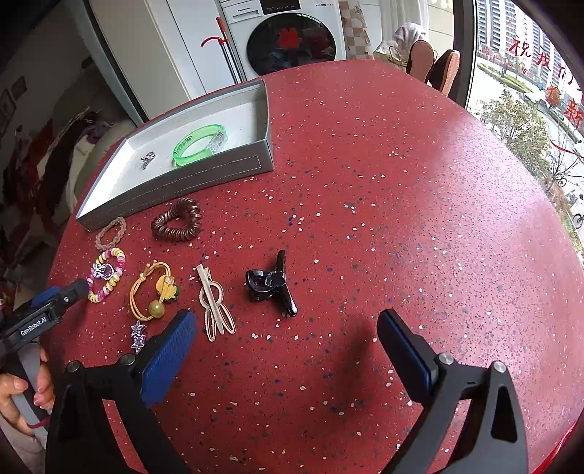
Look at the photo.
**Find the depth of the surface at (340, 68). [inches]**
13.9 inches

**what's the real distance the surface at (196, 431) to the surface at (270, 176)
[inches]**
8.6 inches

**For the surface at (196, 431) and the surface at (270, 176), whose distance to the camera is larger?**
The surface at (270, 176)

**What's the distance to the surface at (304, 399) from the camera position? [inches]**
4.2 inches

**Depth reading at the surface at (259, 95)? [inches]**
11.9 inches

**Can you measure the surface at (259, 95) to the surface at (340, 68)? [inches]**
8.5 inches

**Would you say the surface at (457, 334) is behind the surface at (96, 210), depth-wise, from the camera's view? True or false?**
False

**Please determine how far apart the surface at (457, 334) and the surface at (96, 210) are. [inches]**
14.8 inches

